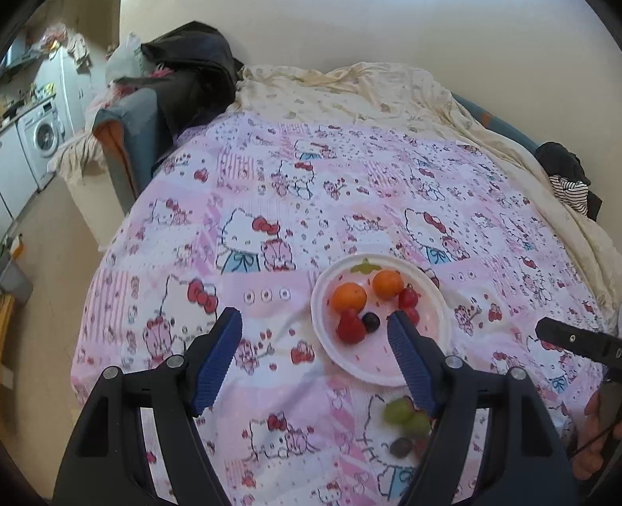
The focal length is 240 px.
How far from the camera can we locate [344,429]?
0.21 metres

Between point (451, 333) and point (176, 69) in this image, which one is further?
point (176, 69)

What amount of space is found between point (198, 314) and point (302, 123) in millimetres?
733

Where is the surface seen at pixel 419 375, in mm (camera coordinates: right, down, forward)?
(39, 45, 74)

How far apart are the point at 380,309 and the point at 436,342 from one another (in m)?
0.10

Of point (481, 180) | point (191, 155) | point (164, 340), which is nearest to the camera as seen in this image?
point (164, 340)

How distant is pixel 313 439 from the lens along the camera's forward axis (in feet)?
0.65

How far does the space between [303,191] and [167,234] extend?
0.863ft

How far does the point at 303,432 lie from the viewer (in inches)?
7.99

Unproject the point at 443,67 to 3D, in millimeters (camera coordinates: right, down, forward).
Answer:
(883, -1234, 1093)

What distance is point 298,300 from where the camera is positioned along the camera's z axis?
30.4 cm

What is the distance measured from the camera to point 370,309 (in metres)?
0.33

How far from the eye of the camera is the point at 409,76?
3.655 ft

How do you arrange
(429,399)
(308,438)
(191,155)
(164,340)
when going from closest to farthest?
(429,399), (308,438), (164,340), (191,155)

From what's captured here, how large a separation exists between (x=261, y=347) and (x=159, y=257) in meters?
0.18

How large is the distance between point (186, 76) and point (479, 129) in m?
1.26

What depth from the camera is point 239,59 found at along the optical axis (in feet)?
3.51

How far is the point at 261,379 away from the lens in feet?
0.76

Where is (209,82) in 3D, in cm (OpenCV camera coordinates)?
(-43.7, -72.8, 79.1)

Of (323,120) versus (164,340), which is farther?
(323,120)

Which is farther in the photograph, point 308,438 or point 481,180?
point 481,180

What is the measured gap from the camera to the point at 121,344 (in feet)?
0.70

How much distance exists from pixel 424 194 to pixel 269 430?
540 millimetres
